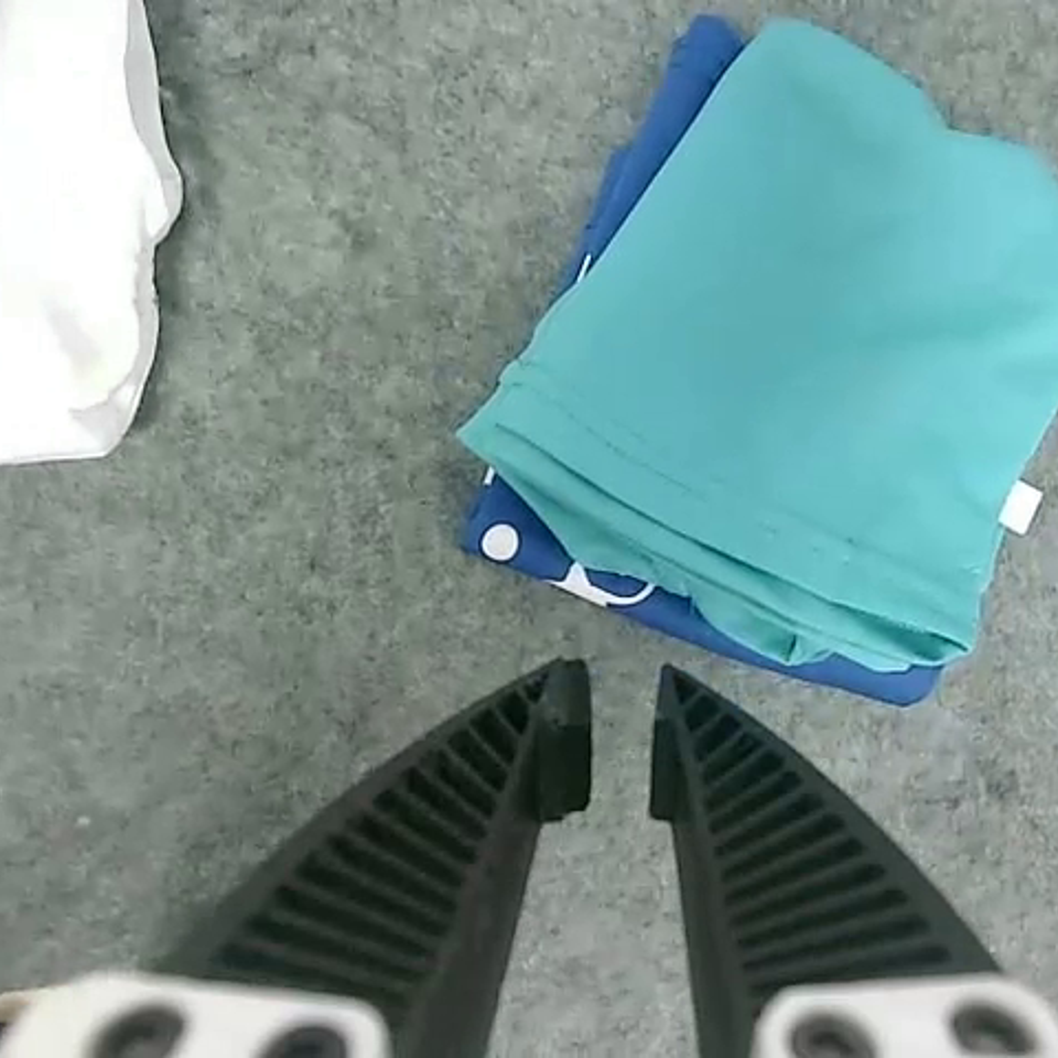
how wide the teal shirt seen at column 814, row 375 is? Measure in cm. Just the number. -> 14.0
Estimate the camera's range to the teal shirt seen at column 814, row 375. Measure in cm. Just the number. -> 27.5
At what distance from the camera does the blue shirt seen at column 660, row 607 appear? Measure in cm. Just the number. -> 28.7
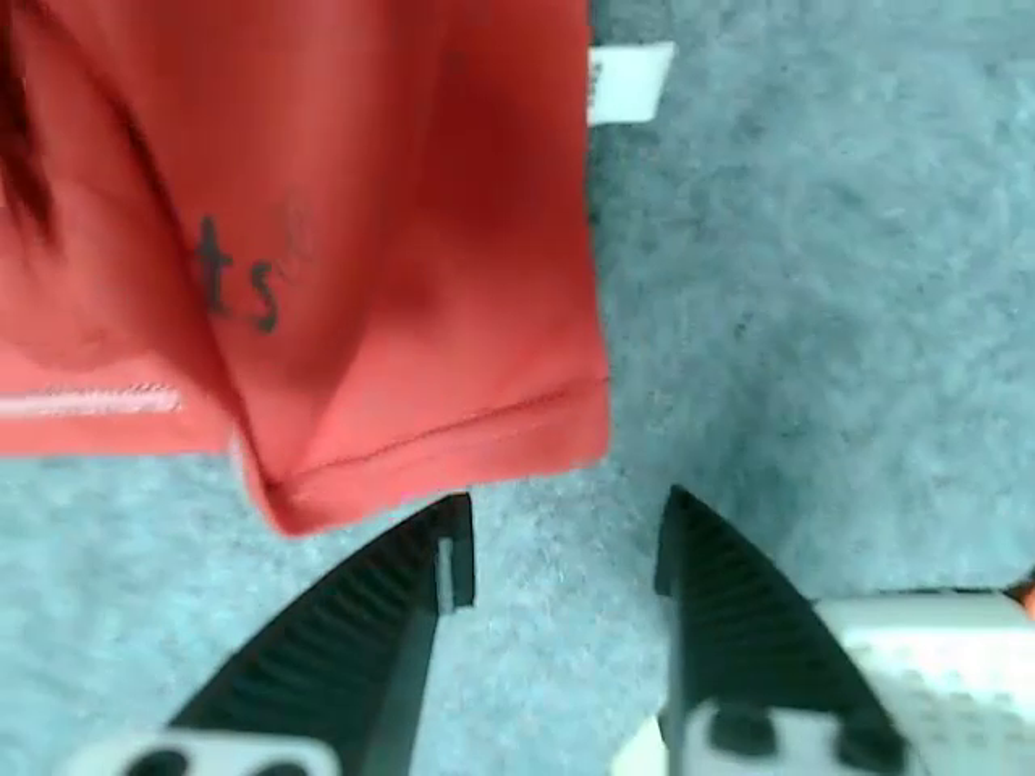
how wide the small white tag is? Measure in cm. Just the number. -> 1.3
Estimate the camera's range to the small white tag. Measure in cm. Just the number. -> 12.5
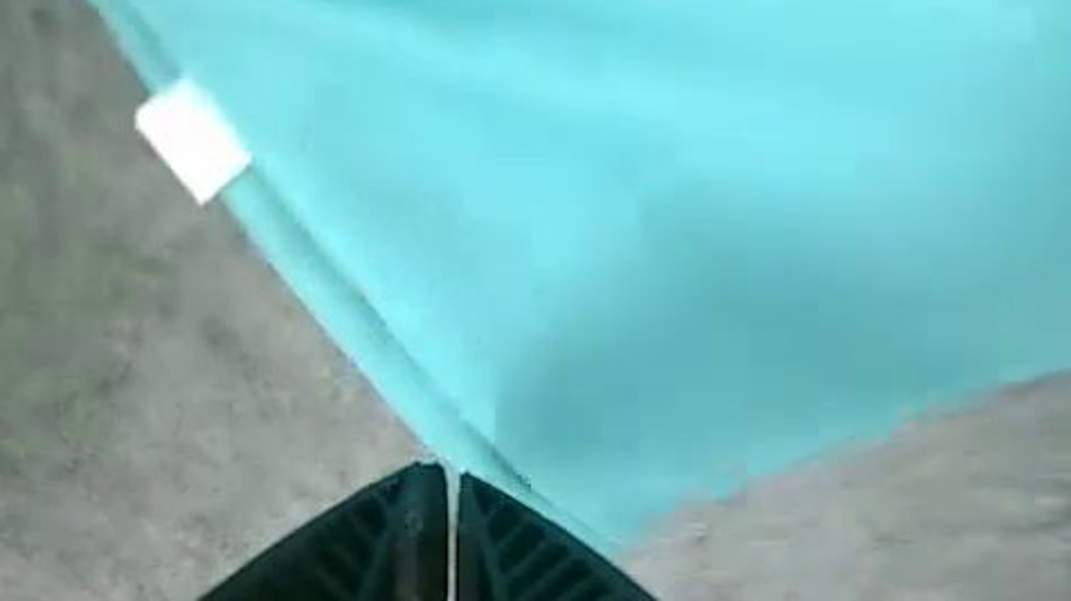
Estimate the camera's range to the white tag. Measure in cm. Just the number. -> 16.0
